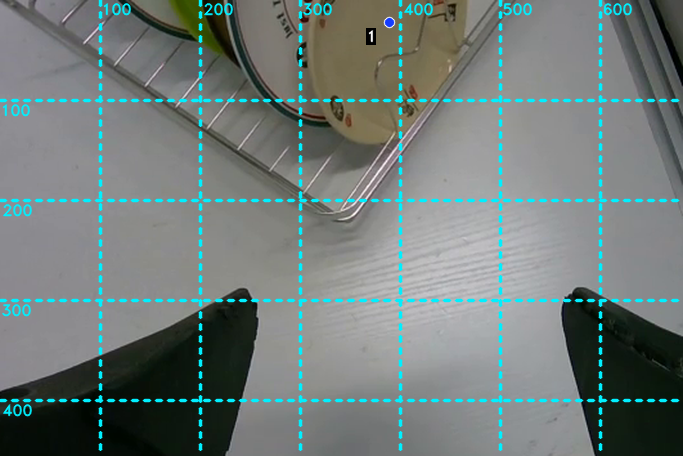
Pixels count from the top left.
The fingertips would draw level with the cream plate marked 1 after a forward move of 9.3 in.
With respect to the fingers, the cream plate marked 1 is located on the left.
